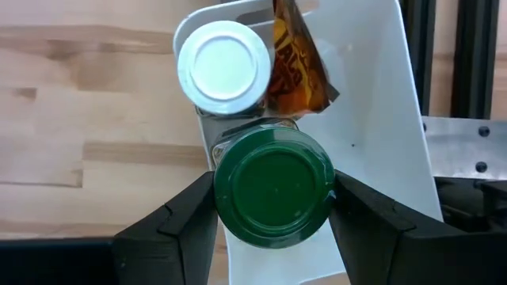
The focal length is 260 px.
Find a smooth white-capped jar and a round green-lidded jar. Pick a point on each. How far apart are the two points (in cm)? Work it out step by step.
Smooth white-capped jar: pixel (224, 65), depth ≈ 12.1 cm
Round green-lidded jar: pixel (274, 188), depth ≈ 9.0 cm
Difference across the image ≈ 5.6 cm
Depth difference = 12.1 − 9.0 = 3.1 cm
Total distance = √(difference across the image² + depth difference²) = √(5.6² + 3.1²) = 6.4 cm
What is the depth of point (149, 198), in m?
0.23
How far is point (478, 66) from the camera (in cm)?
22.0
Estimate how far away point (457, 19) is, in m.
0.23
